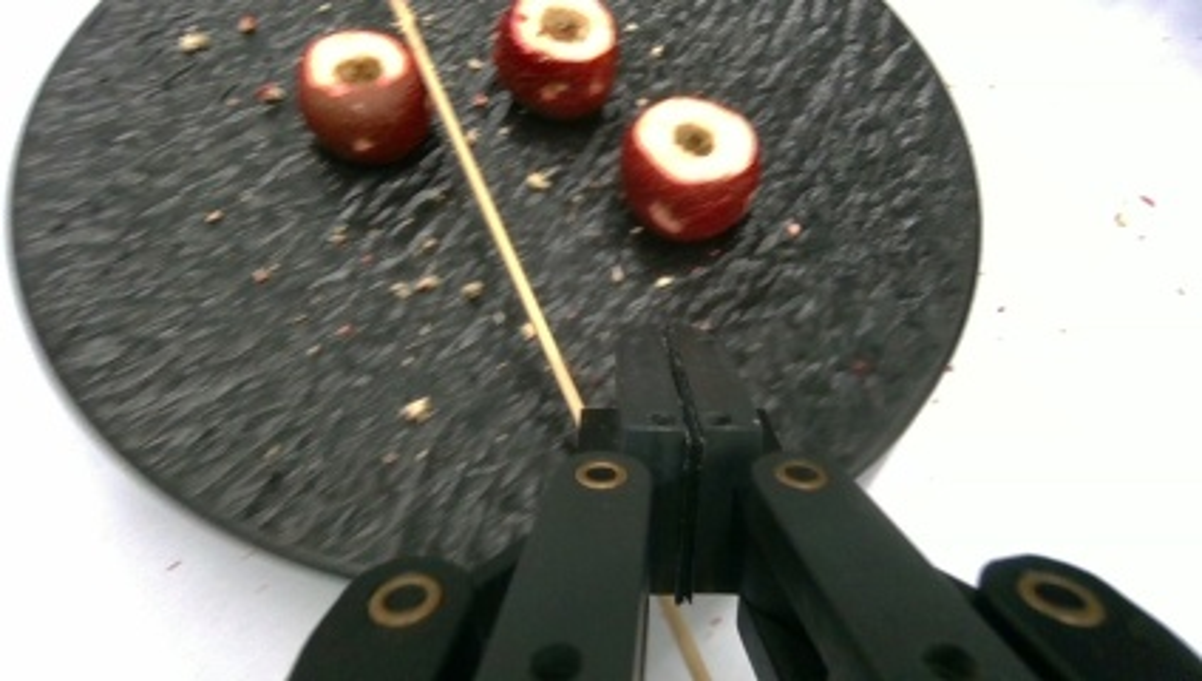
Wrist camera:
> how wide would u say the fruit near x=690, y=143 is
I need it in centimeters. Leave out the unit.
3
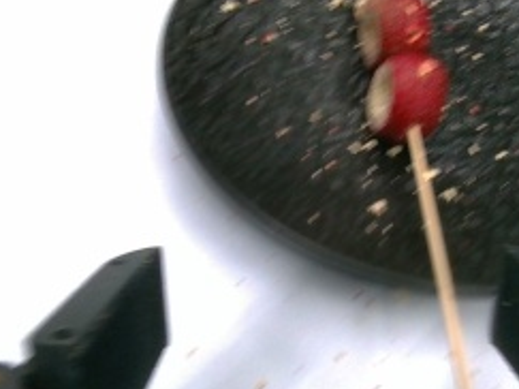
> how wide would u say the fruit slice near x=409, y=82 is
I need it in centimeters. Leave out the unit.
3
